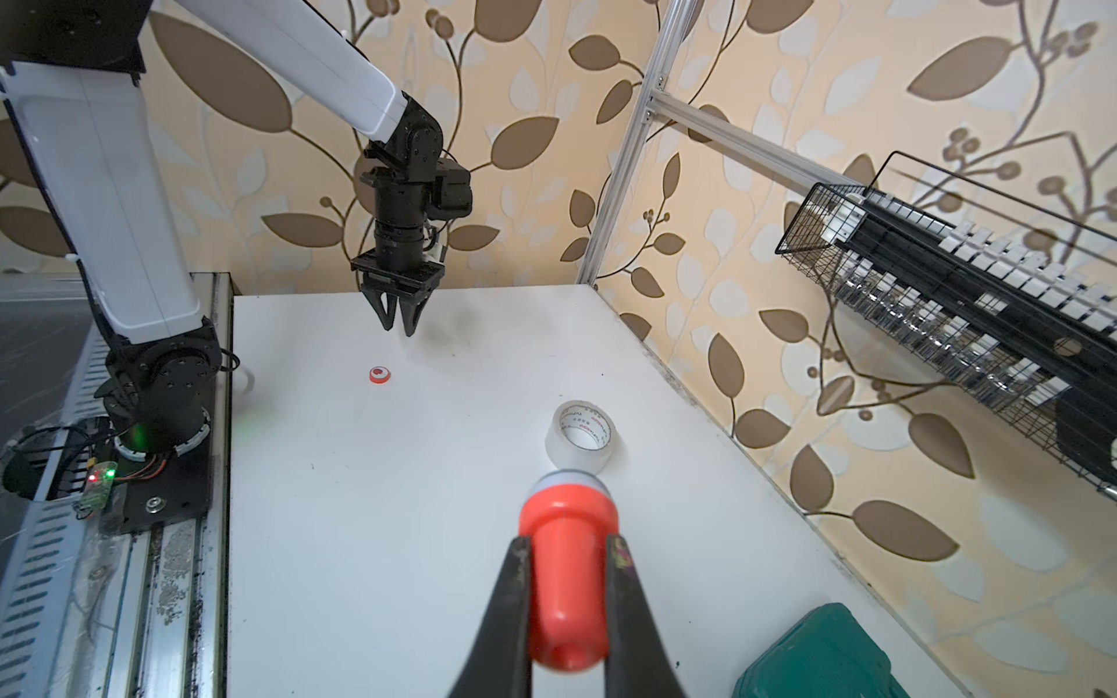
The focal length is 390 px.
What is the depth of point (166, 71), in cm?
48.3
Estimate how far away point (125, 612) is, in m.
0.322
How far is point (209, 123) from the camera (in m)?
0.531
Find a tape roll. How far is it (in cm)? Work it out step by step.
Position in the image: (579, 434)
Endpoints: (548, 431), (613, 441)
Size in the image = sqrt((613 - 548)^2 + (441 - 431)^2) = 66 px
Real size ≈ 9.9 cm
Depth = focal length * real size / size in the image = 390 * 9.9 / 66 = 58.5 cm
